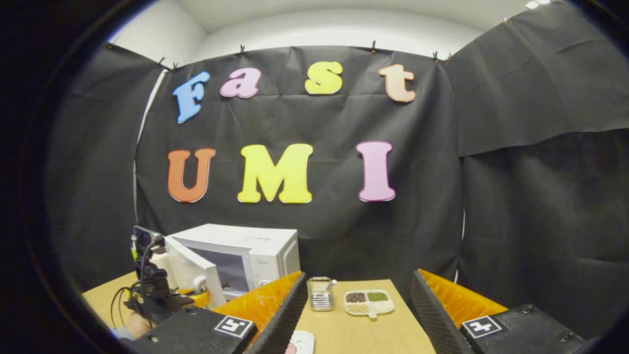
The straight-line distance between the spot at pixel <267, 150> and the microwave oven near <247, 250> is 56.2 centimeters.
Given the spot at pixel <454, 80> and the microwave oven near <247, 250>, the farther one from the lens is the spot at pixel <454, 80>.
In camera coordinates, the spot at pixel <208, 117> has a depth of 98.3 centimeters.
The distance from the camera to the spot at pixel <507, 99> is 48.5 centimeters.
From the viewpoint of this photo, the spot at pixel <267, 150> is 96.6 centimeters away.
